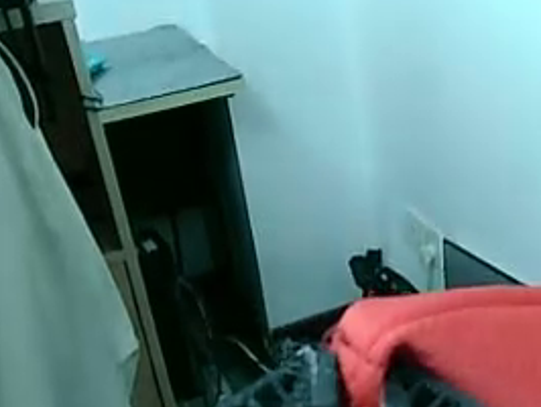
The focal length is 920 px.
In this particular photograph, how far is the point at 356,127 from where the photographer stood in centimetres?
188.5

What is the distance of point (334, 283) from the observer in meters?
2.025

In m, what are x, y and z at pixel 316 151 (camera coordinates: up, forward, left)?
(0.107, 1.912, -0.094)

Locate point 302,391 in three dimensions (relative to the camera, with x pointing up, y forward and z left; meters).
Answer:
(-0.024, 0.120, -0.004)

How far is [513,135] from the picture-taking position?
1291 millimetres

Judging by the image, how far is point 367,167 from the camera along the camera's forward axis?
75.34 inches

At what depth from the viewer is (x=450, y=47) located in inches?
54.33

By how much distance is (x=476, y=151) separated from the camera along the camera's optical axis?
1409 mm

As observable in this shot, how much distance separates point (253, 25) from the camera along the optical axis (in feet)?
5.992

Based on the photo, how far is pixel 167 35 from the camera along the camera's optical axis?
1.920 metres

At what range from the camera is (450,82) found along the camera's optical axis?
141.6 cm

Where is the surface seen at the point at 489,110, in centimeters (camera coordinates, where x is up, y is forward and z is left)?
(13.6, 133.1, -31.9)
